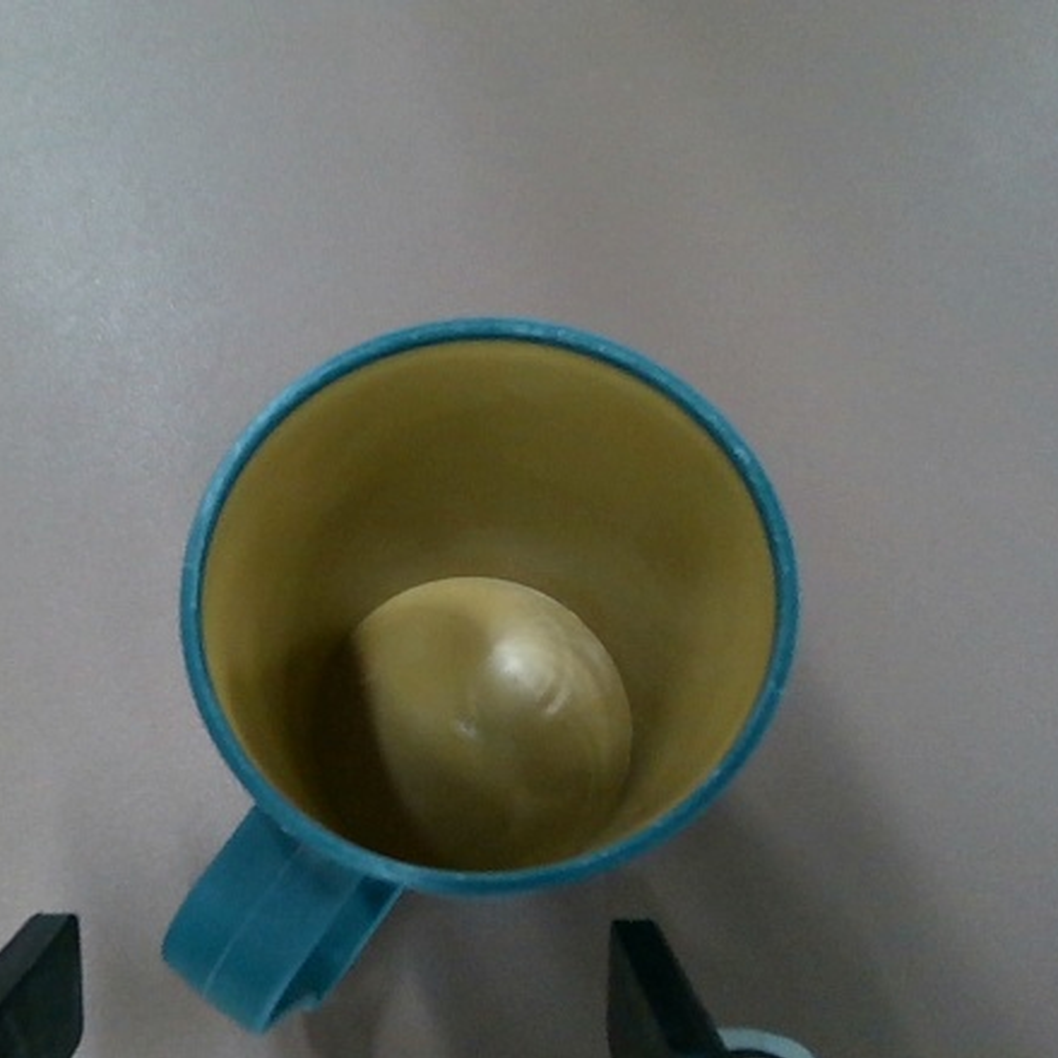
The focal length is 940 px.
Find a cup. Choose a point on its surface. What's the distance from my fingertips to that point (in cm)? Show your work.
Where the fingertips would meet: pixel (348, 939), depth ≈ 16.4 cm
Cup: pixel (491, 599), depth ≈ 22.4 cm
Ahead = object depth - fingertip depth = 22.4 - 16.4 = 6.0 cm
Right of the fingertips ≈ 3.1 cm
Down from the fingertips ≈ -5.9 cm
Distance = √(ahead² + right² + down²) = √(6.0² + 3.1² + (-5.9)²) = 9.0 cm
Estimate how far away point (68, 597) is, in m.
0.23
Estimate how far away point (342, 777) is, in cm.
21.1
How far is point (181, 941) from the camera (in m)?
0.12
